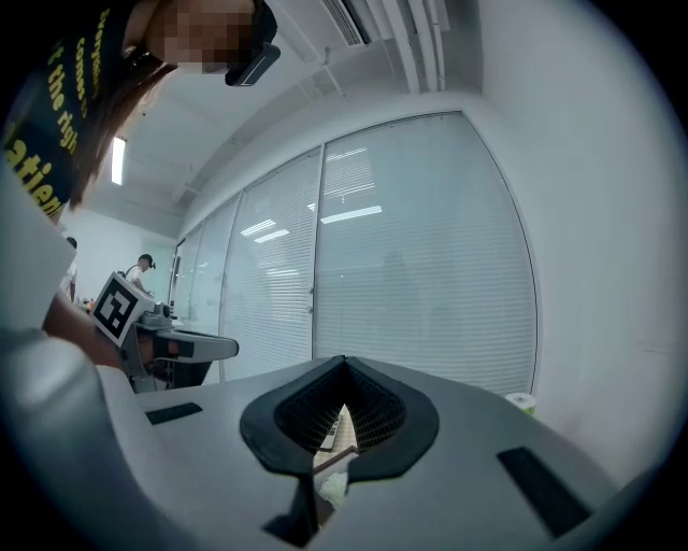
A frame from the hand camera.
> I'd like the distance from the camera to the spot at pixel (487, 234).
About 22.3 in from the camera.
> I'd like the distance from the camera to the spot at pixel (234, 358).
About 44.0 in from the camera.
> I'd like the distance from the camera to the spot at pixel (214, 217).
About 71.7 in from the camera.
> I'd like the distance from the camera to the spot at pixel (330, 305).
About 32.8 in from the camera.
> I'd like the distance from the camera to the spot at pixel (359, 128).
About 38.8 in from the camera.
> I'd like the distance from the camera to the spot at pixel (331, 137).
About 42.9 in from the camera.
